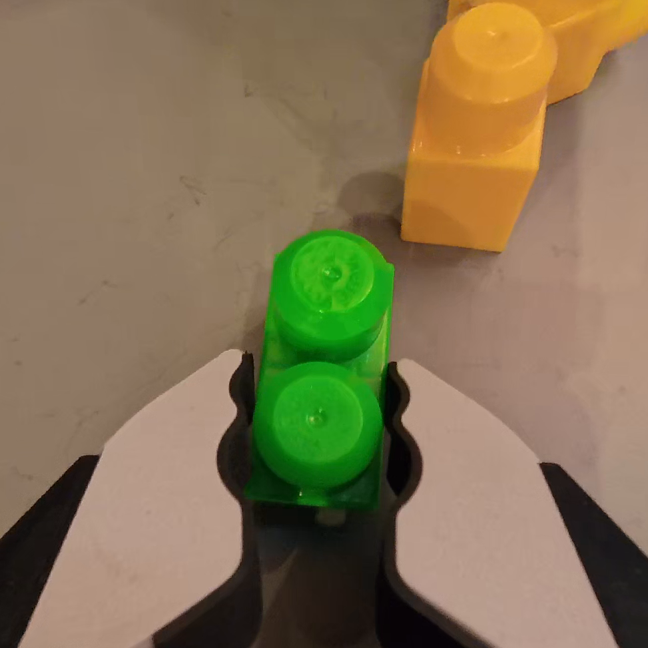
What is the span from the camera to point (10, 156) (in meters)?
0.201

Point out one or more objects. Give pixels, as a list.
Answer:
- orange blocks (547,1)

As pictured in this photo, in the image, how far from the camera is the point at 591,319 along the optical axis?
157 mm

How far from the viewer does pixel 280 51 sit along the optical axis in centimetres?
20.8

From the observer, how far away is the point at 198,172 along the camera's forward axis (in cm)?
19.1

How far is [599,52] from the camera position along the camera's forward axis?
0.567ft

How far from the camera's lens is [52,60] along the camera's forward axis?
217 millimetres

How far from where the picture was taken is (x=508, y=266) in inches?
6.55

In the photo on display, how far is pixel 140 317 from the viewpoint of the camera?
0.171 metres
